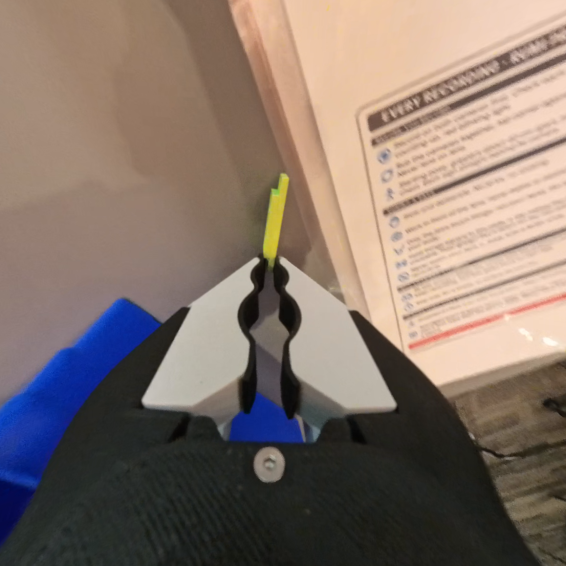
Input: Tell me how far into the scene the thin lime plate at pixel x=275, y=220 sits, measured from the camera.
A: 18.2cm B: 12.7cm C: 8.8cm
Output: B: 12.7cm
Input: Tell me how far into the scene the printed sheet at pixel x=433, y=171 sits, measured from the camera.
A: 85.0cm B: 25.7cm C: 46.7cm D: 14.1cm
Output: D: 14.1cm
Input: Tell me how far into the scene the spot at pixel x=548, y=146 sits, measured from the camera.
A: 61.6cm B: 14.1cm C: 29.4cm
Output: B: 14.1cm
